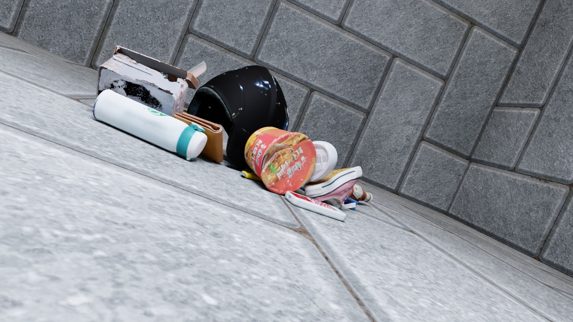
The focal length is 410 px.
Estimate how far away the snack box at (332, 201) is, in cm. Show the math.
Edges: (304, 187), (352, 189)
Physical size parallel to the image plane ≈ 13.4 cm
Apparent size = sqrt((352 - 304)^2 + (189 - 187)^2) = 48 px
Depth = focal length * physical size / apparent size = 410 * 13.4 / 48 = 114.5 cm
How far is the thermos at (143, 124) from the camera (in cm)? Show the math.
Edges: (96, 99), (204, 147)
Physical size parallel to the image plane ≈ 23.9 cm
Apparent size = sqrt((204 - 96)^2 + (147 - 99)^2) = 118 px
Depth = focal length * physical size / apparent size = 410 * 23.9 / 118 = 83.0 cm
